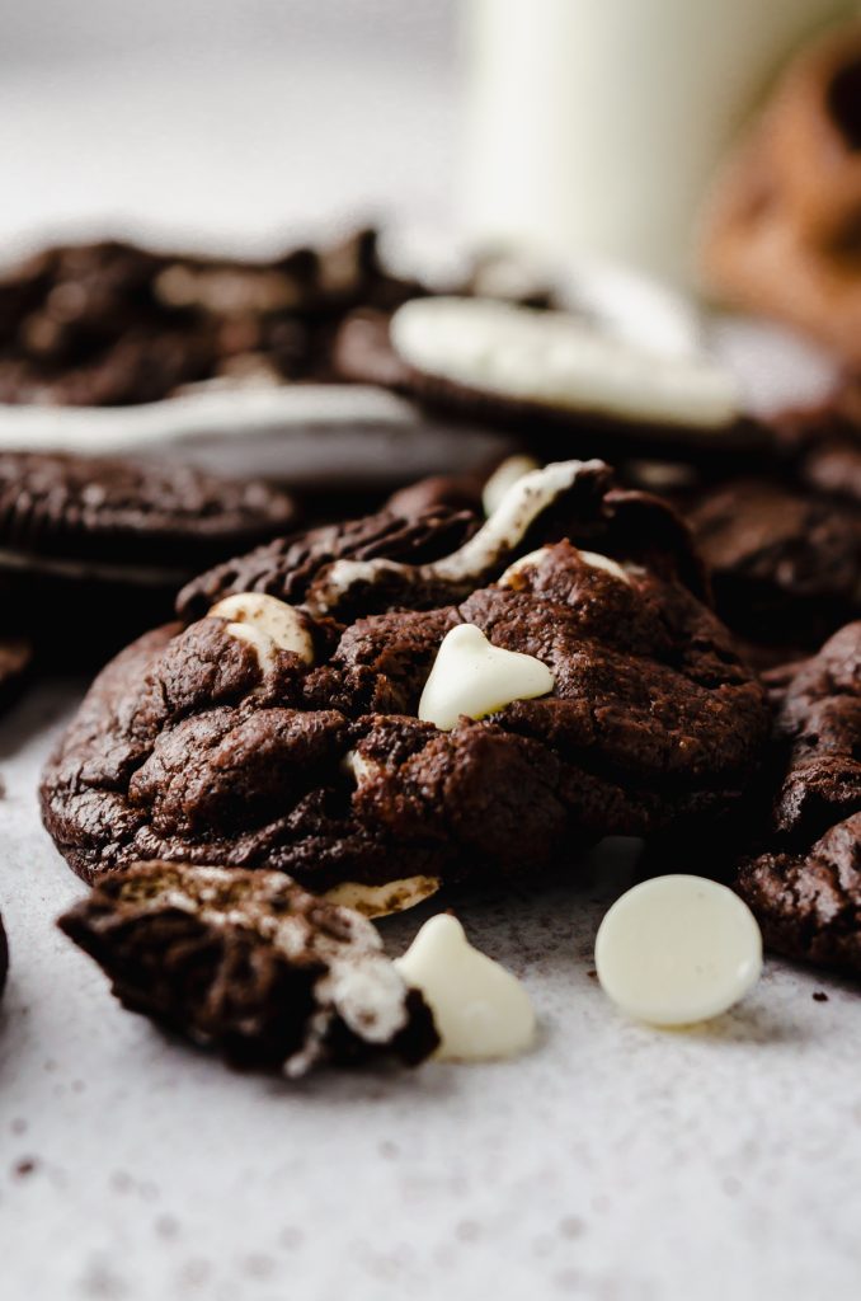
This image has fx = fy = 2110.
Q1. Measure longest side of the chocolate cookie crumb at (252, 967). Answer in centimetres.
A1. 2.5 cm.

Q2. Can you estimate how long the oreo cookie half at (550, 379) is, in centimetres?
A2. 4.4 cm.

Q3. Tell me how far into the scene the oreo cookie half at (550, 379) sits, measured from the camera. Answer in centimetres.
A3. 20.7 cm.

